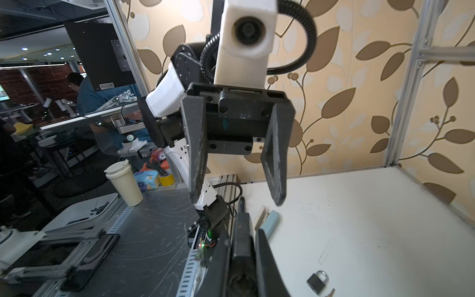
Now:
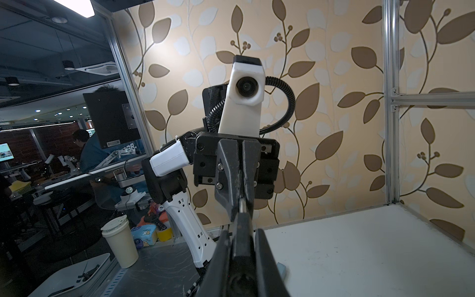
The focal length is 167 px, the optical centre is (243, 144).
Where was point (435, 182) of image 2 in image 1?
[440, 147]
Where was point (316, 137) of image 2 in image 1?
[326, 93]
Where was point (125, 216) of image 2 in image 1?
[126, 161]
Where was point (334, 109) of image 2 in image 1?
[350, 61]
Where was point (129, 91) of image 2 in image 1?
[117, 23]
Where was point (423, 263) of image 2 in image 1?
[408, 219]
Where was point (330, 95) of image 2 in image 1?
[349, 43]
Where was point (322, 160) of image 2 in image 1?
[327, 118]
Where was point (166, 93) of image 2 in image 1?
[160, 28]
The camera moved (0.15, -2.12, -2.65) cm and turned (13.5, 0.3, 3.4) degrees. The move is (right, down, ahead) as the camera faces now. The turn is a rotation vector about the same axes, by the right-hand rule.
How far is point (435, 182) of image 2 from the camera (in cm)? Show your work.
In image 1: (440, 147)
Lens distortion: small
Corrected for the turn = (440, 147) rotated by (-13.5, -0.3, -3.4) degrees = (444, 175)
Parallax in x = 444 - 435 = 9 px, too small to triangulate
Depth by eye ≈ 58.4 cm
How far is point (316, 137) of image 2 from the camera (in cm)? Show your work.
In image 1: (326, 93)
Lens distortion: small
Corrected for the turn = (326, 93) rotated by (-13.5, -0.3, -3.4) degrees = (319, 129)
Parallax in y = 129 - 137 = -8 px, too small to triangulate
Depth by eye ≈ 73.2 cm
